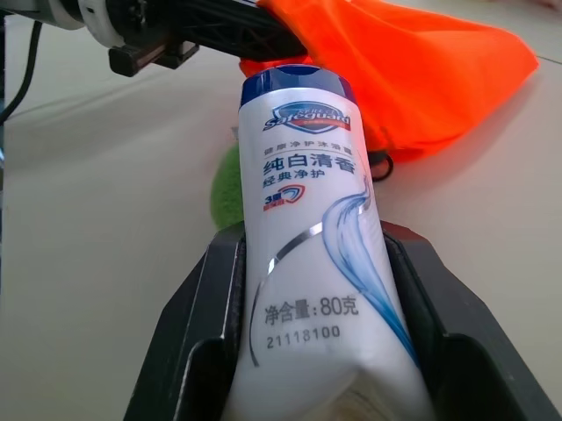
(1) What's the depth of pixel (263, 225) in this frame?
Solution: 7.0cm
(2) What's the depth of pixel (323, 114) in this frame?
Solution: 8.5cm
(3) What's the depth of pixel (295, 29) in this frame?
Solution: 16.4cm
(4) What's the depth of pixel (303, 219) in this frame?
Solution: 6.6cm
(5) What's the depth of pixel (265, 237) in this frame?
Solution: 6.8cm
